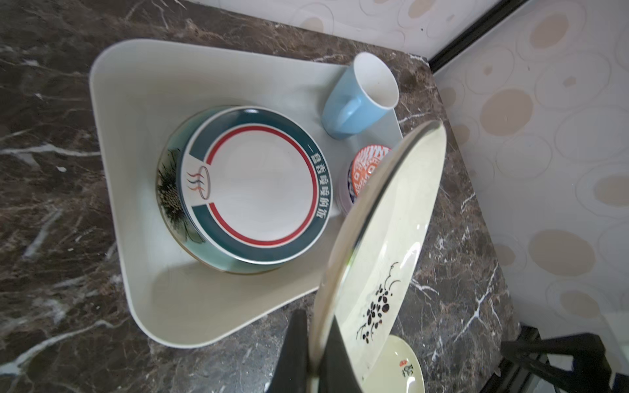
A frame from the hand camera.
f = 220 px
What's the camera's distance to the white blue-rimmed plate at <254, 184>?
It's 0.278 metres away.
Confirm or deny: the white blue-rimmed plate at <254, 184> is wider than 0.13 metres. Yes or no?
yes
